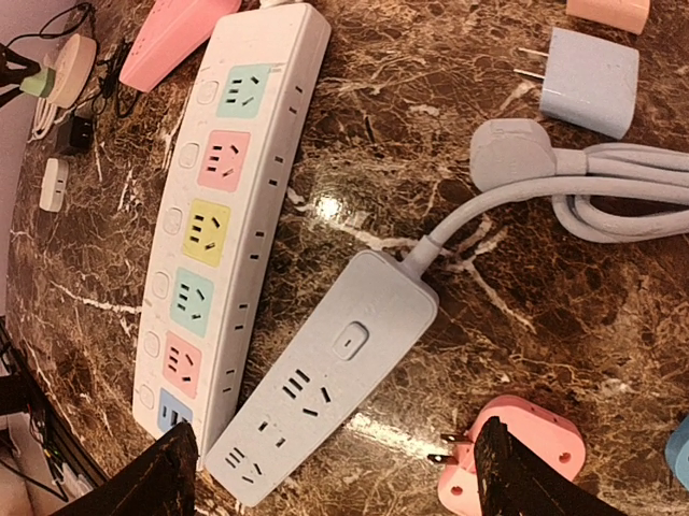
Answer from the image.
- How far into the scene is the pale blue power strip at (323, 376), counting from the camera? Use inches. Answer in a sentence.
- Seen from the camera, the pale blue power strip at (323, 376) lies at a depth of 6.5 inches.
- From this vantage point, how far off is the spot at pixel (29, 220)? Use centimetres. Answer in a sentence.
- The distance from the camera to the spot at pixel (29, 220) is 42.8 centimetres.
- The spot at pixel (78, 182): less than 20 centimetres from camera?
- no
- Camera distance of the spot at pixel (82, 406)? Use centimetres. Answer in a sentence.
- The spot at pixel (82, 406) is at a depth of 33.4 centimetres.
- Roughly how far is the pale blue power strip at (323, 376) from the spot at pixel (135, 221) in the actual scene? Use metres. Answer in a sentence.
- The distance separating the pale blue power strip at (323, 376) and the spot at pixel (135, 221) is roughly 0.219 metres.
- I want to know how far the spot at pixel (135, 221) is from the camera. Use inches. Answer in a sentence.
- The spot at pixel (135, 221) has a depth from the camera of 11.1 inches.
